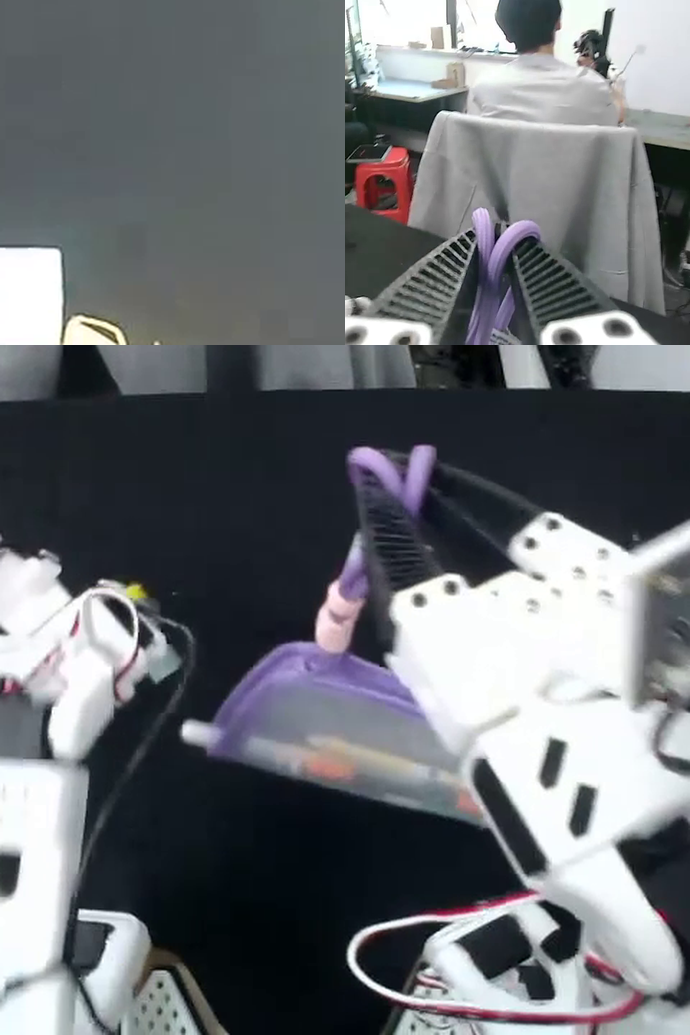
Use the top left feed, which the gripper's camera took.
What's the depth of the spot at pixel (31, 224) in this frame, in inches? 11.9 in, roughly.
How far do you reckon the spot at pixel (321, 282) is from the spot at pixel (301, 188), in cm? It's about 4.4 cm.
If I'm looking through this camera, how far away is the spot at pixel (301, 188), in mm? The depth is 397 mm.
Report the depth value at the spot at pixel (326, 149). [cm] Approximately 41.3 cm.
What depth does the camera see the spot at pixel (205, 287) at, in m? It's 0.349 m away.
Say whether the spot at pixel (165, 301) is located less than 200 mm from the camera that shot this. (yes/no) No.
